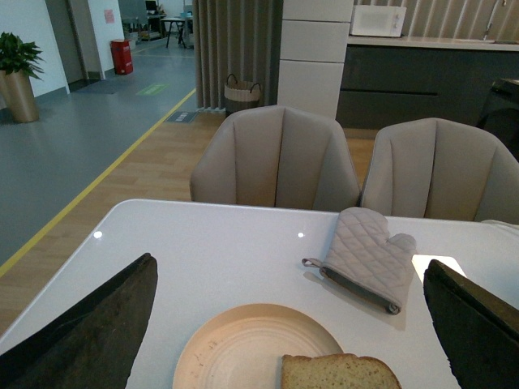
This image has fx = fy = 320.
Assuming the axes x right, y down, z forward, what is the location of the bread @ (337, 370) in m relative to the camera?
Answer:
0.094, 0.207, 0.385
